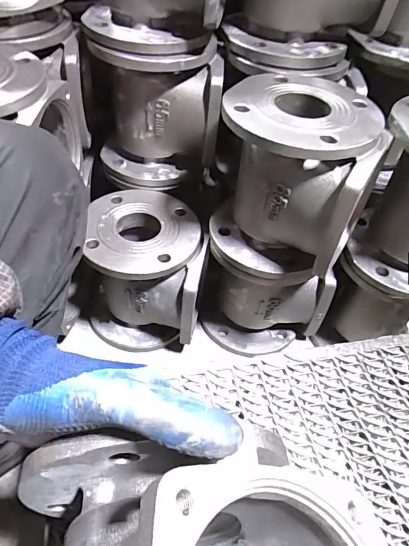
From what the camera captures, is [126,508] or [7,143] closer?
[126,508]

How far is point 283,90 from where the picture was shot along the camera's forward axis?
489 millimetres

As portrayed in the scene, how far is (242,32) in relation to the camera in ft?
1.782

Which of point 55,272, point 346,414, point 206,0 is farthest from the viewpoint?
point 206,0

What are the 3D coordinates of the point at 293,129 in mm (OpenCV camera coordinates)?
(92, -148, 431)

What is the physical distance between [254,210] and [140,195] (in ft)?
0.713

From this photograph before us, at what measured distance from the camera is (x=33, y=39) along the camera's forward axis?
540 millimetres

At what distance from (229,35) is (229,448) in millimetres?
533

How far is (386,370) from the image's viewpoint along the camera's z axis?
1.560 feet

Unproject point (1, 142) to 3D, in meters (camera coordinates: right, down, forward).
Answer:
(-0.146, -0.094, 0.301)

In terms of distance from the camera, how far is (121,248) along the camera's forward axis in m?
0.574

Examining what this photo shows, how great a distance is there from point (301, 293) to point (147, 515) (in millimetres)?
506

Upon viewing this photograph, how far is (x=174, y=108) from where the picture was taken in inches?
23.13

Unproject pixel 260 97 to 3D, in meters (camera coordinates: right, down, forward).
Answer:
(0.063, -0.199, 0.474)

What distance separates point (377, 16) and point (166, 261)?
0.405m

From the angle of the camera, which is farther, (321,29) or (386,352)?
(321,29)

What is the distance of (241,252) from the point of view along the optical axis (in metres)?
0.566

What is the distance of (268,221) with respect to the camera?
0.516 meters

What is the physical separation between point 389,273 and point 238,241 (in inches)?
8.06

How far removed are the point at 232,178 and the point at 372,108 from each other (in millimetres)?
254

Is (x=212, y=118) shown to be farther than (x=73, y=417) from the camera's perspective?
Yes

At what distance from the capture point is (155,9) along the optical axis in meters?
0.515

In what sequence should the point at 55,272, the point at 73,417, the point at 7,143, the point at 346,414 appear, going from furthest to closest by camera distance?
the point at 346,414
the point at 55,272
the point at 7,143
the point at 73,417
